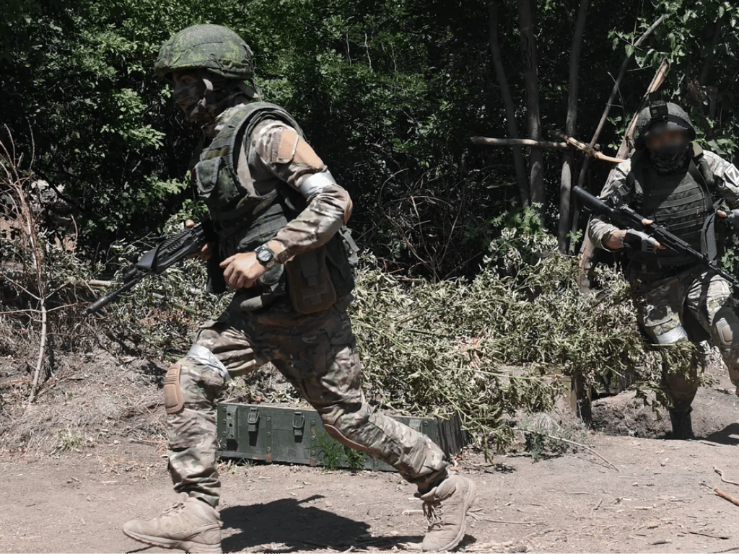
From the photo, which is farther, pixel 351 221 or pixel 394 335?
pixel 351 221

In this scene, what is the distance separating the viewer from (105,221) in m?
8.51

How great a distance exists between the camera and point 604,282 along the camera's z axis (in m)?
6.98

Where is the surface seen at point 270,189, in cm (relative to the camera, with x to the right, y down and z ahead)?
(-38, -34, 362)

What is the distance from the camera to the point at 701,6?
728 centimetres

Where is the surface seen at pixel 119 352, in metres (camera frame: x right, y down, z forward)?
(-1.75, 0.53, 6.57)

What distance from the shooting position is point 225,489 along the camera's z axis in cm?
491

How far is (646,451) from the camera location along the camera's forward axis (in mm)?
5528

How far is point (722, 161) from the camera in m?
5.99

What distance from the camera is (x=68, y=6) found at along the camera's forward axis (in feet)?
25.8

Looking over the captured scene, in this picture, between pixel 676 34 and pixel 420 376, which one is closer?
pixel 420 376

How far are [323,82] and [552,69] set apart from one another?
228 cm

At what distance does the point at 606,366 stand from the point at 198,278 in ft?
9.45

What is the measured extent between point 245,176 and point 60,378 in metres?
3.22

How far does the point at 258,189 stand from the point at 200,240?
19.7 inches

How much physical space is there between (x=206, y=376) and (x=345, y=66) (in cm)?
618

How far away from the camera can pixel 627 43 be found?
7.74 m

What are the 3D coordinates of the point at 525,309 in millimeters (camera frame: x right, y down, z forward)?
(1023, 211, 6223)

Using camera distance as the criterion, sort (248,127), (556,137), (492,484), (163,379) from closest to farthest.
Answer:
(248,127) < (492,484) < (163,379) < (556,137)

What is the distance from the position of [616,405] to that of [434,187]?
3.36 meters

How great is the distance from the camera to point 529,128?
8.54m

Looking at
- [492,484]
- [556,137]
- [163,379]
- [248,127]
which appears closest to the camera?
[248,127]

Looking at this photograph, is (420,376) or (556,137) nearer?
(420,376)
